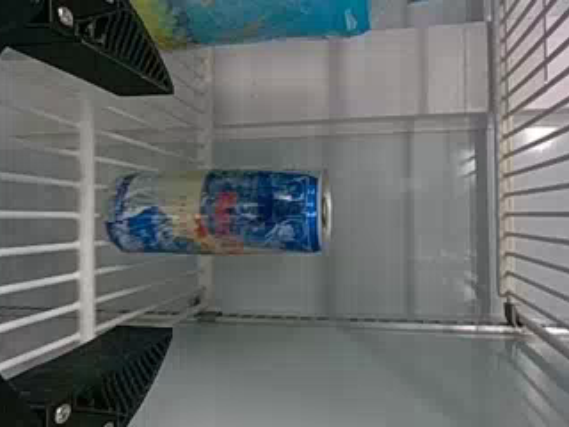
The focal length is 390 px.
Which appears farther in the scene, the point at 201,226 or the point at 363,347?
the point at 363,347

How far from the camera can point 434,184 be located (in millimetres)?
354

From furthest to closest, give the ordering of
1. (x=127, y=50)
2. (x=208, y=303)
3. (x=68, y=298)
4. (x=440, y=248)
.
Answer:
(x=68, y=298) > (x=208, y=303) > (x=440, y=248) > (x=127, y=50)

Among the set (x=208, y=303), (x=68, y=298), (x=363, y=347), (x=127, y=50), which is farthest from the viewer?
(x=68, y=298)

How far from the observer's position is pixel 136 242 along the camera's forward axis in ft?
0.782

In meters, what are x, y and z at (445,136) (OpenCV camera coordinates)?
(0.150, -0.072, 0.349)

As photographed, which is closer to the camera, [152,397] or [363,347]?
[152,397]

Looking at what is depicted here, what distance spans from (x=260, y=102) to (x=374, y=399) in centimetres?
28.7

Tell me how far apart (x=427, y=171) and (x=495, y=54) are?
117 millimetres

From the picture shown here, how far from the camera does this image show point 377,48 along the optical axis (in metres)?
0.357

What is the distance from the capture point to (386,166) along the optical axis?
36.2 centimetres

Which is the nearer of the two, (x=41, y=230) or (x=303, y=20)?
(x=303, y=20)

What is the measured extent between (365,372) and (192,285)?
200 millimetres

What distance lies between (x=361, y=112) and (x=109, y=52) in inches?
10.45

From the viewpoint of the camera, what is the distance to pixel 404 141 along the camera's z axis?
35.7 cm

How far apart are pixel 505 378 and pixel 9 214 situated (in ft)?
0.907

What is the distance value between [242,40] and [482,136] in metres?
0.234

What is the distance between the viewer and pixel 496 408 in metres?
0.185

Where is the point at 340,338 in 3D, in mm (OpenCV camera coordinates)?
(45, 100, 306)

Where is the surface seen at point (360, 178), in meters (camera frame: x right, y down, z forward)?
(0.073, -0.033, 0.368)

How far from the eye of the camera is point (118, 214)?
0.235m

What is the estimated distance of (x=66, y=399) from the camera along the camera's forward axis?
0.107 metres

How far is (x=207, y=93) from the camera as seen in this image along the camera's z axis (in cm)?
39.0
